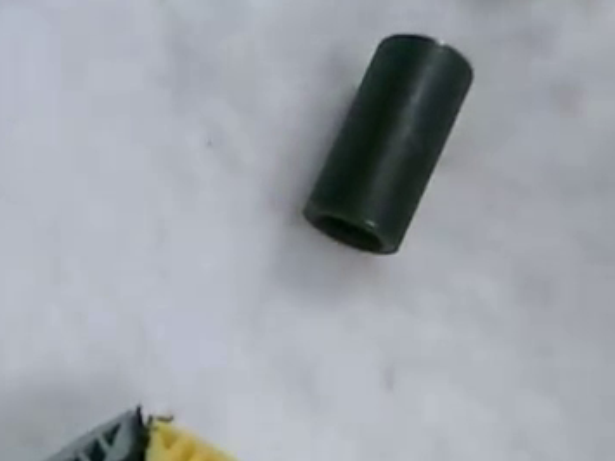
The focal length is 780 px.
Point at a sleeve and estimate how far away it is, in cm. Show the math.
Location: (390, 144)
Edge pixels: (345, 242), (434, 40)
Apparent span = √((434 - 345)² + (242 - 40)²) = 221 px
Actual span ≈ 3.7 cm
Distance = focal length × actual span / apparent span = 780 × 3.7 / 221 = 13.1 cm
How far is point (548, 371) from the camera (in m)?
0.134
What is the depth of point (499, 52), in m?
0.143
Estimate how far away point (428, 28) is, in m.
0.144
